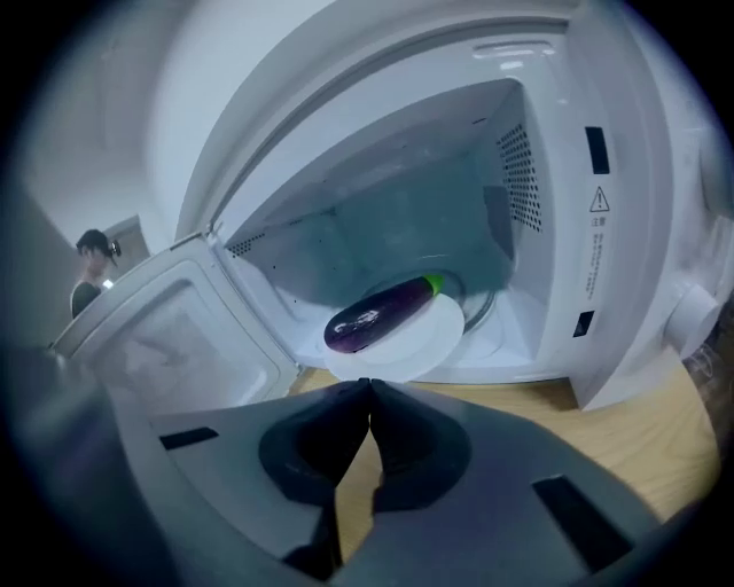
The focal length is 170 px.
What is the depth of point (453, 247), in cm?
31.0
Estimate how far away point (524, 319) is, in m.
0.128
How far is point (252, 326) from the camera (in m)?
0.201
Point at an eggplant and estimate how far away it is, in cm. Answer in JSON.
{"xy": [360, 325], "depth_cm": 17.2}
